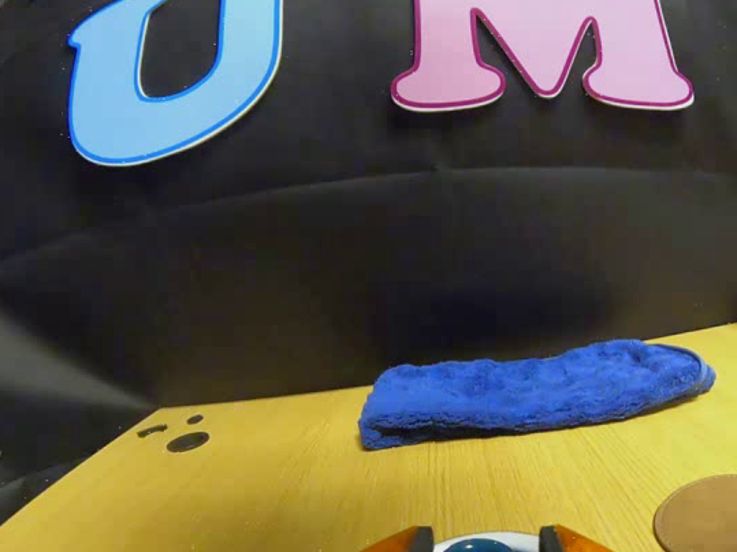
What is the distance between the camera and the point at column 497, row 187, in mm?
444 millimetres.

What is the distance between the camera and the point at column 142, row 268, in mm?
499 millimetres.

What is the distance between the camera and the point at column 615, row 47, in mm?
375 millimetres.

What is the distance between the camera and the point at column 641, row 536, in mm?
162 millimetres.

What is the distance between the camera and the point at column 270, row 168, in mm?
452 millimetres.

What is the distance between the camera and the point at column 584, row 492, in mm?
226 millimetres.

